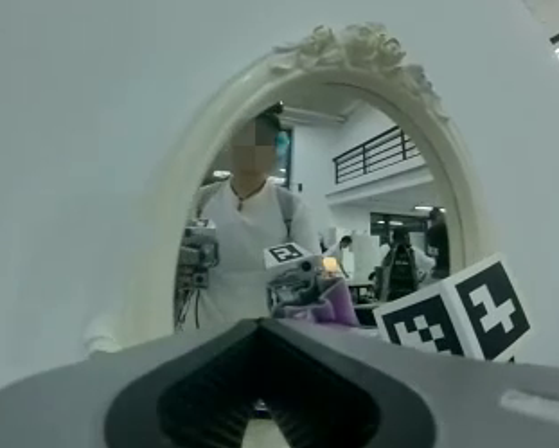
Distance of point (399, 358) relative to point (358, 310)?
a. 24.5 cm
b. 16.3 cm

a.

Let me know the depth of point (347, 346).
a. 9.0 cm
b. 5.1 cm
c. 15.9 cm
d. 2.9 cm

a.

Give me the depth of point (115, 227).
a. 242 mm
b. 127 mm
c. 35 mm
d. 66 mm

a.

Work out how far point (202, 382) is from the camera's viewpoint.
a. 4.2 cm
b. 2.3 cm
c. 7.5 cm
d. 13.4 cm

c.

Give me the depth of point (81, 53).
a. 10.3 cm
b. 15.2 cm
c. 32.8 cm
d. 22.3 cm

d.

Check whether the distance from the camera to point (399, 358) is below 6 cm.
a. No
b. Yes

a.

